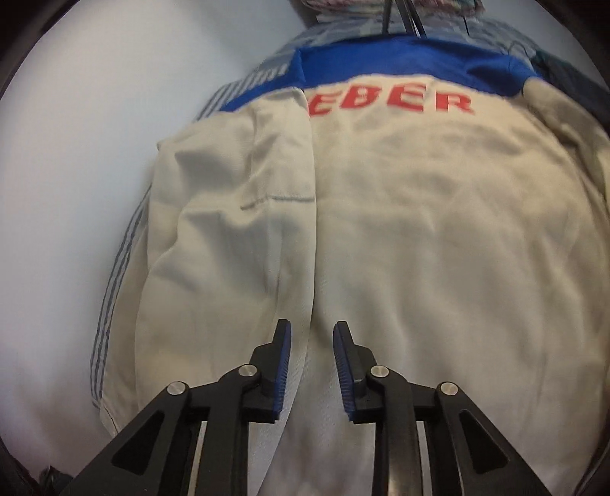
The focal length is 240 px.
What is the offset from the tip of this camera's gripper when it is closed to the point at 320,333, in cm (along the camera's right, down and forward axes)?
(0.8, 0.4, 0.7)

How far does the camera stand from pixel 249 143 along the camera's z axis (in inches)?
8.53

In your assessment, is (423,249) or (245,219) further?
(245,219)

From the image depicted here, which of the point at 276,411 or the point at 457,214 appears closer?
the point at 276,411

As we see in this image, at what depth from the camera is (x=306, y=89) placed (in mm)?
265

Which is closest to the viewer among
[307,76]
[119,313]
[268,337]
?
[268,337]

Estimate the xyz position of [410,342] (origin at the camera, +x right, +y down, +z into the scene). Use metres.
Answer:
(0.058, 0.043, 0.115)

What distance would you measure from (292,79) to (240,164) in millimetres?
210

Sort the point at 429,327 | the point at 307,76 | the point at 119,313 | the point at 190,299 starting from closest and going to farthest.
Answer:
the point at 429,327, the point at 190,299, the point at 119,313, the point at 307,76

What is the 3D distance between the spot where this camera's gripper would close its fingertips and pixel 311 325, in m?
0.011

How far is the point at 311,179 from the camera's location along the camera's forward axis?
0.174m

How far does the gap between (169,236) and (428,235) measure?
23.3 centimetres

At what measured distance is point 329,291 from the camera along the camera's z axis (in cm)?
14.4

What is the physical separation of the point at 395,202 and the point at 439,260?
0.051 metres

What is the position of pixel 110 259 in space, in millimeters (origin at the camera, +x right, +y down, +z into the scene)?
(-363, -9, 333)

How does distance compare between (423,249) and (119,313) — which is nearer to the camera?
(423,249)

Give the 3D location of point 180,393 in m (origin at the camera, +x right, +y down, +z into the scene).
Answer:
(-0.042, 0.043, 0.063)

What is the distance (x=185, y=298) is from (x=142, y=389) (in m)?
0.092

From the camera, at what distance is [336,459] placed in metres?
0.100

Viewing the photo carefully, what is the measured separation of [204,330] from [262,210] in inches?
4.00

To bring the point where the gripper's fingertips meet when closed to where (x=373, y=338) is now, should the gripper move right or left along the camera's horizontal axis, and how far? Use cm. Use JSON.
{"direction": "right", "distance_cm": 3.7}

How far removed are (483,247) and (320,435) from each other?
0.150 m

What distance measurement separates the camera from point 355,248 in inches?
5.85

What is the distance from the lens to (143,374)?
146mm

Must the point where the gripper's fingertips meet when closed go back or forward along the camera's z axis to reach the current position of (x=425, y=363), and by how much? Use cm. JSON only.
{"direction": "back", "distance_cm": 2.2}

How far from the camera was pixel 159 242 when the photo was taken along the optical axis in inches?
8.56

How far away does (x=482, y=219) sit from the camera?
12.1 centimetres
